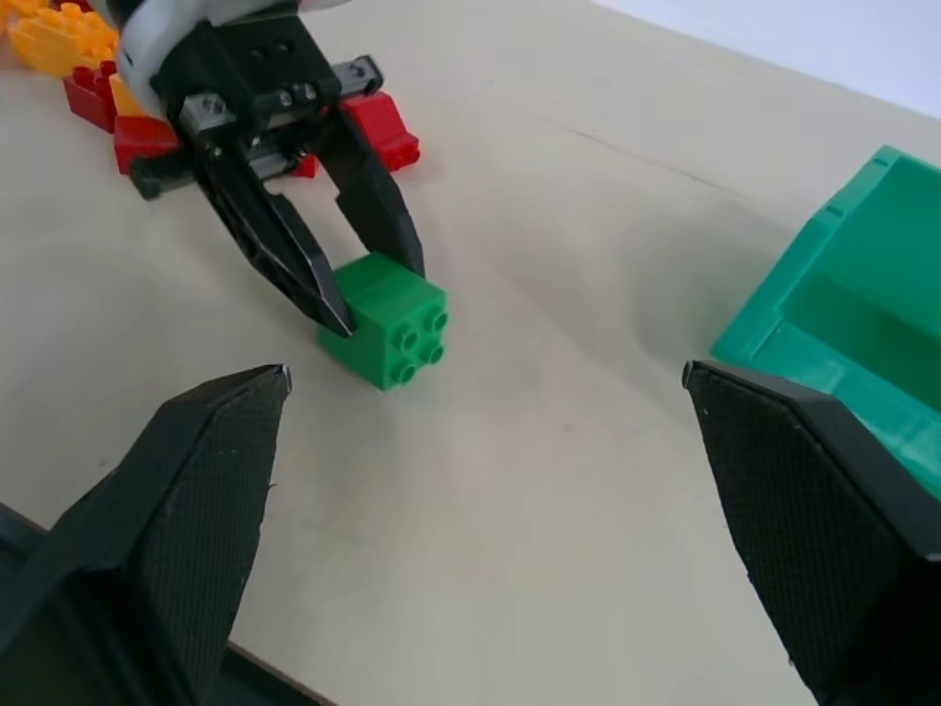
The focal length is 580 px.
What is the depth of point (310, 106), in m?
0.200
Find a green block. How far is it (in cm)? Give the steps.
Location: (397, 308)
Edges: (354, 370), (414, 276)
Apparent size = √((414 − 354)² + (370 − 276)²) = 112 px
Real size ≈ 4.2 cm
Distance from the camera = focal length × real size / apparent size = 580 × 4.2 / 112 = 21.8 cm
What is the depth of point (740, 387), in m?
0.084
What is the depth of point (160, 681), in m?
0.060
